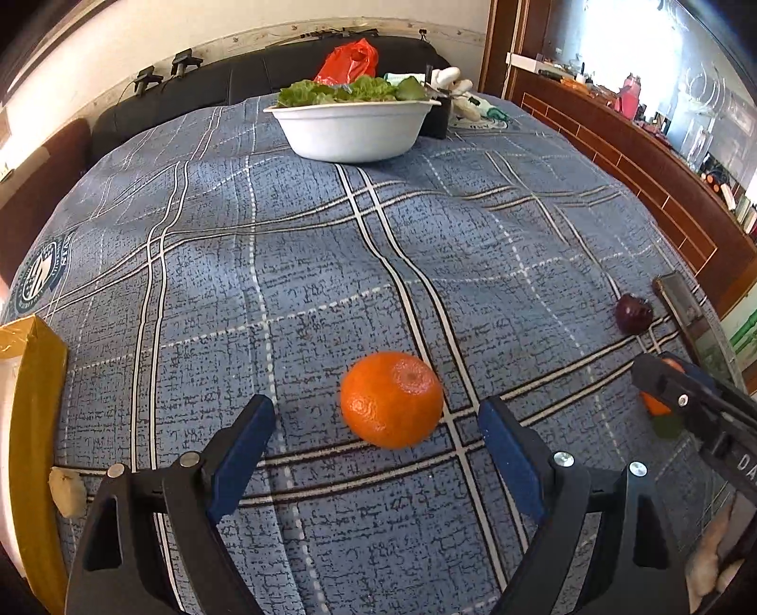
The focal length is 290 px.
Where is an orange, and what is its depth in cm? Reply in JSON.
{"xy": [390, 396], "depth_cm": 9.1}
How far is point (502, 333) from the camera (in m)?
0.140
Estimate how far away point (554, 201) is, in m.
0.215
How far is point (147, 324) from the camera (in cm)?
13.7
